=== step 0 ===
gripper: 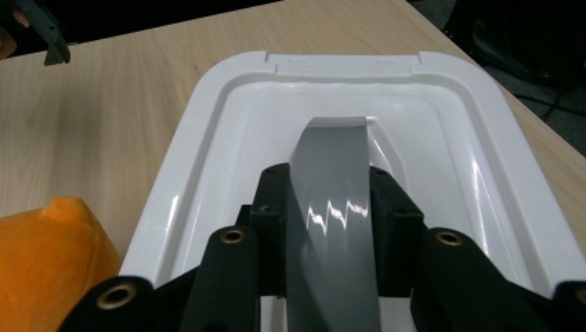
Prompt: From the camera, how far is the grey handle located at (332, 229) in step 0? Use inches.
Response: 3.1 inches.

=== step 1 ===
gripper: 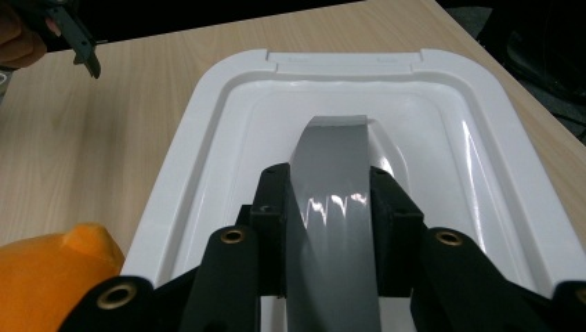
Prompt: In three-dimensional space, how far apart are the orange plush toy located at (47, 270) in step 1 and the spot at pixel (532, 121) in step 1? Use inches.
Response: 17.4 inches.

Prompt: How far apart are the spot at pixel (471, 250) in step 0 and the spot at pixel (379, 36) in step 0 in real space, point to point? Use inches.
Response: 16.5 inches.

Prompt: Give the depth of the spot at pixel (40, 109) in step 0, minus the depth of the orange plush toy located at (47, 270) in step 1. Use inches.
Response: 7.7 inches.

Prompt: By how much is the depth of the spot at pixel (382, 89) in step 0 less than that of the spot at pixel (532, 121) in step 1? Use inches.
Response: 6.1 inches.

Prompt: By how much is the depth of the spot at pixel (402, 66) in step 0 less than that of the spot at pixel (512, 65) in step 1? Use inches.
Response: 46.6 inches.

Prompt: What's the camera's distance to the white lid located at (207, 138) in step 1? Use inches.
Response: 5.8 inches.

